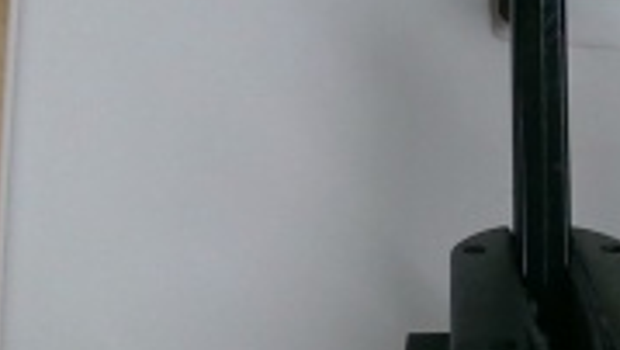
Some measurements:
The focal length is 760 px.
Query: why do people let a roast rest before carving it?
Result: resting helps the meat hold onto its juices when it's cut.
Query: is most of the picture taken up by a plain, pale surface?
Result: yes, a plain pale surface fills most of the view.
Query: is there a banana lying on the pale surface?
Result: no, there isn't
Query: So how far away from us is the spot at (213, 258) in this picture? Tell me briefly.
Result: Maybe 17.6 cm.
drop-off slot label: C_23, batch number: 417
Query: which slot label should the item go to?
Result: it should go to slot C_23.
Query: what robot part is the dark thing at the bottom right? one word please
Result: gripper
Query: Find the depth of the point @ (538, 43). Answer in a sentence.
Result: I'd say 9.0 cm.
